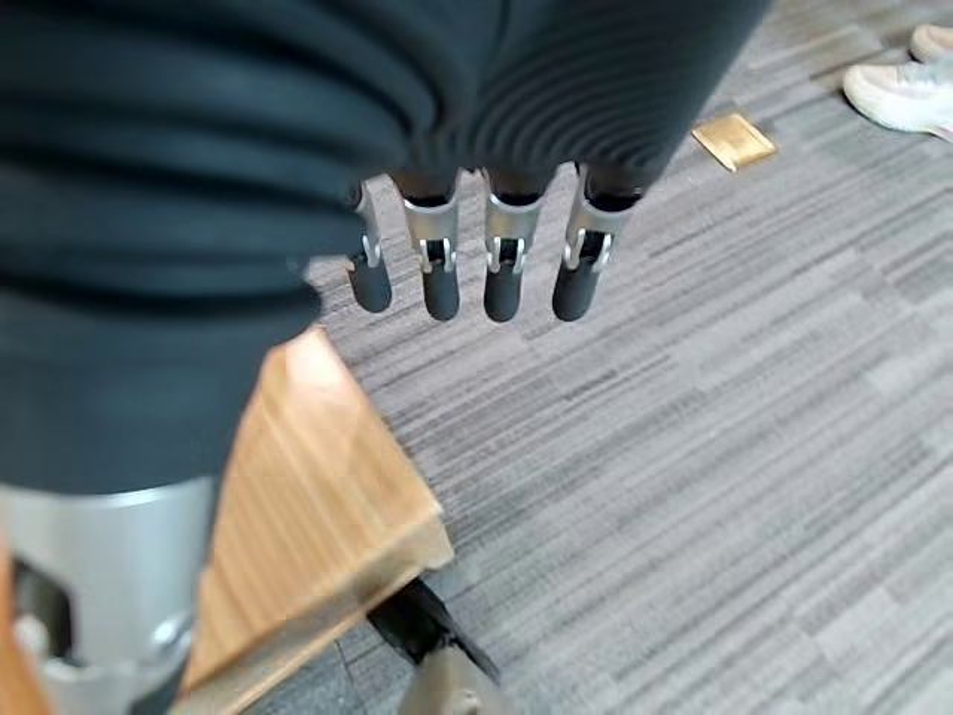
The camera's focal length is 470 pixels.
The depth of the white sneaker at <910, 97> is 35.1 inches.
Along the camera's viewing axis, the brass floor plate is 36.2 inches out.
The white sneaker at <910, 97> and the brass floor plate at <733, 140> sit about 13.8 inches from each other.
